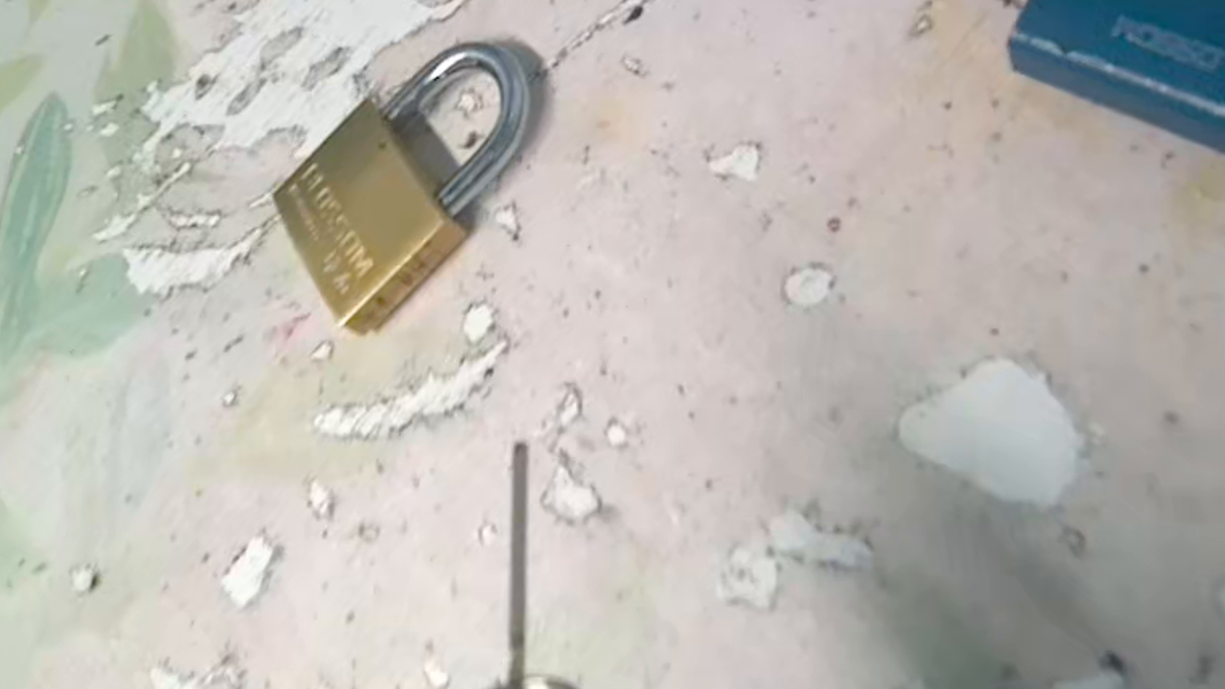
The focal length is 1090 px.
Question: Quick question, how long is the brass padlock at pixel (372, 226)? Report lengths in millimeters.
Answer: 54 mm

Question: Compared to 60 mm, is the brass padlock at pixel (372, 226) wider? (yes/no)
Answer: No

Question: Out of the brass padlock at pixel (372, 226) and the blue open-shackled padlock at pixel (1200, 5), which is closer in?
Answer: The blue open-shackled padlock

